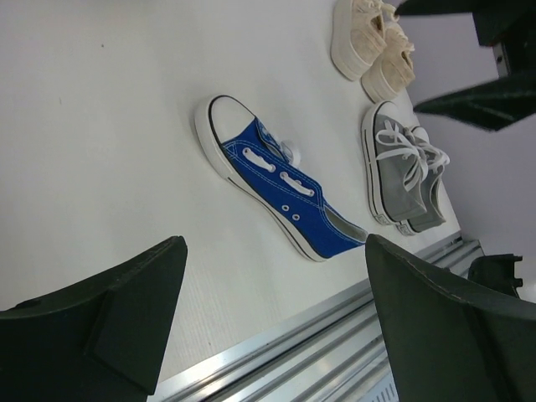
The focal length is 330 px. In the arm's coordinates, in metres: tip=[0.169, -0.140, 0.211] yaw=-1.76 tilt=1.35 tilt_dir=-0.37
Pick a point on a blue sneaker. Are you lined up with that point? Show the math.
Blue sneaker: pixel (248, 157)
Spot straight below the gripper: (142, 294)
Gap right in the picture ~ 0.078 m
Gap up in the picture ~ 0.150 m
Picture right, in the arm's axes = (cos(yaw), sin(yaw)) = (cos(-1.76), sin(-1.76)) = (-0.188, -0.982)
Picture up, in the arm's axes = (-sin(yaw), cos(yaw)) = (0.982, -0.188)
Move = gap right * picture right + gap up * picture up = 0.078 * (-0.188, -0.982) + 0.150 * (0.982, -0.188) = (0.133, -0.105) m
New position = tip + move = (0.169, -0.140) + (0.133, -0.105) = (0.302, -0.245) m
Distance to move = sqrt(0.133**2 + (-0.105)**2) = 0.169 m
Lined up (within 0.02 m)? 0.169 >= 0.02, so no
